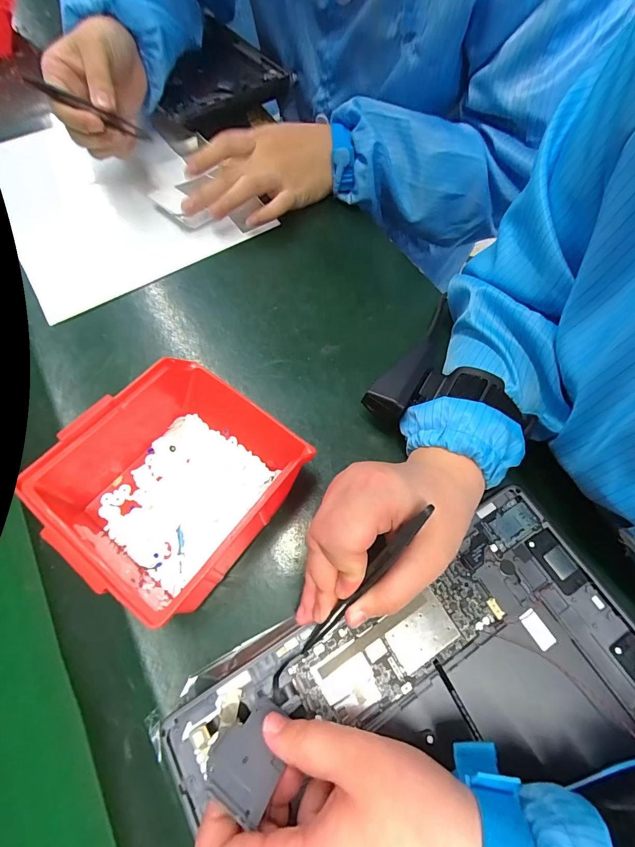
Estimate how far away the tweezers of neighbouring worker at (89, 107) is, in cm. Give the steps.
Edge pixels: (22, 77), (149, 139)
Real size ≈ 12.4 cm
Apparent size = sqrt((149 - 22)^2 + (139 - 77)^2) = 141 px
Focal length ≈ 370 px
Distance = focal length * real size / apparent size = 370 * 12.4 / 141 = 32.5 cm
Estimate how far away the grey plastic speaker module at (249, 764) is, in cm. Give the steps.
Edge pixels: (273, 702), (224, 809)
Real size ≈ 5.6 cm
Apparent size = sqrt((273 - 224)^2 + (809 - 702)^2) = 118 px
Distance = focal length * real size / apparent size = 370 * 5.6 / 118 = 17.6 cm
